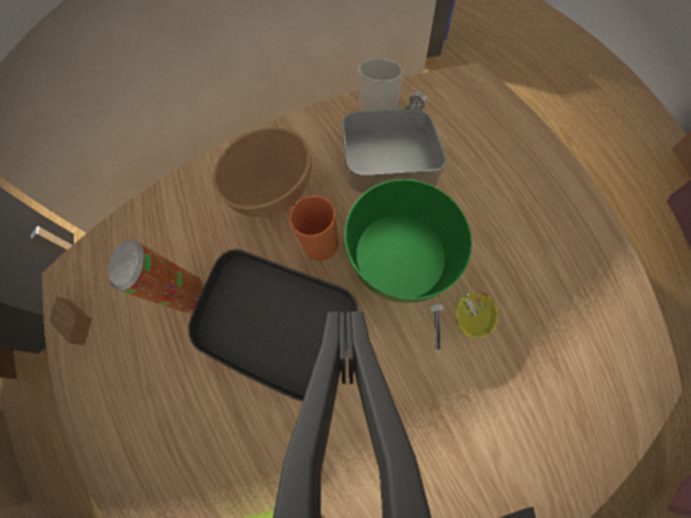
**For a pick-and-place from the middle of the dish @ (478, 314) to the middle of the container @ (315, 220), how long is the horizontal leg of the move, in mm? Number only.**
212

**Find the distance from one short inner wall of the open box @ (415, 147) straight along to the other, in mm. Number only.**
129

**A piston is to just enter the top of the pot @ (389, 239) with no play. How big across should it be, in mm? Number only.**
131

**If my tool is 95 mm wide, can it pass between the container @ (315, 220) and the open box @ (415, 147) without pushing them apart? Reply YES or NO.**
NO

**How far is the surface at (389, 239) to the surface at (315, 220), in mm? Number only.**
94

